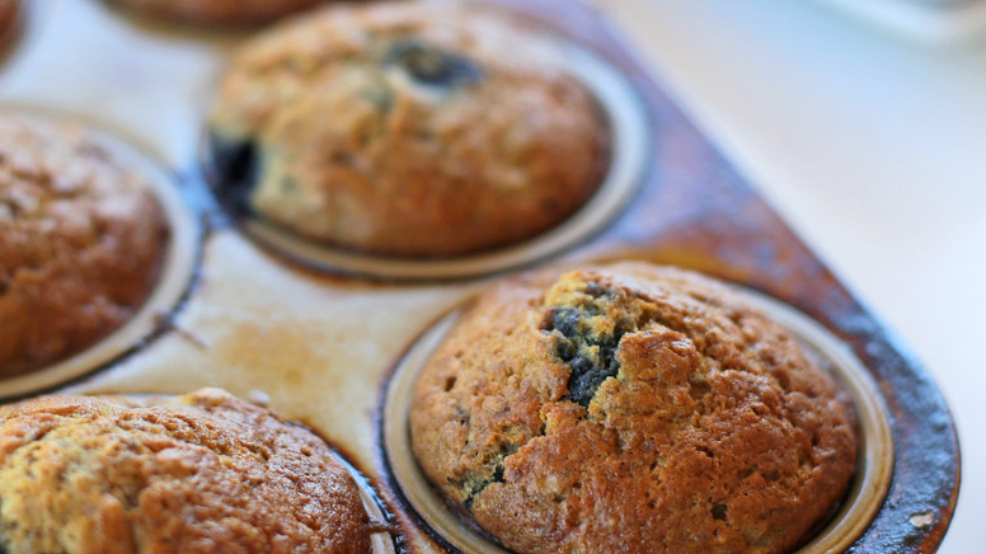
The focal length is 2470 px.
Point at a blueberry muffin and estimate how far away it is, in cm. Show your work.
Position in the image: (633, 426)
Edge pixels: (414, 393), (855, 455)
Size in the image = sqrt((855 - 414)^2 + (455 - 393)^2) = 445 px
Actual size: about 6.6 cm
Distance from the camera = focal length * actual size / size in the image = 2470 * 6.6 / 445 = 36.6 cm
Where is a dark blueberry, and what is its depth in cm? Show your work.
Position in the image: (583, 351)
Edge pixels: (571, 308), (588, 404)
Size in the image = sqrt((588 - 571)^2 + (404 - 308)^2) = 97 px
Actual size: about 1.5 cm
Distance from the camera = focal length * actual size / size in the image = 2470 * 1.5 / 97 = 38.2 cm
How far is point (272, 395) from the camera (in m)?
0.38
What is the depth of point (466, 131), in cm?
42.6
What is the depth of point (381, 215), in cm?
41.4
